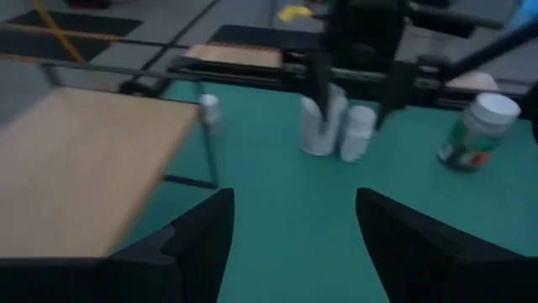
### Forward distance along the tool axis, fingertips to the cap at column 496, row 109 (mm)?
264 millimeters

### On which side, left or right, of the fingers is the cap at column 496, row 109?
right

